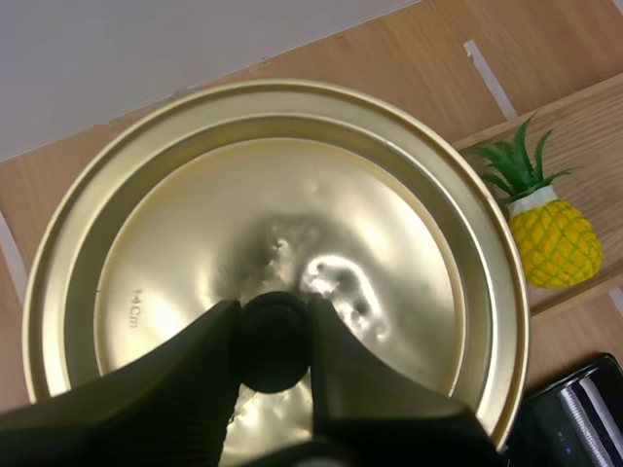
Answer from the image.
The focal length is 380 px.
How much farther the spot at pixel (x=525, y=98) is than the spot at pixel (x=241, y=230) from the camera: 7.5in.
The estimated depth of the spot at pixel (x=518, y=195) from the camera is 11.1in.
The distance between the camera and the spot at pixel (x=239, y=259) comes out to 6.4in.
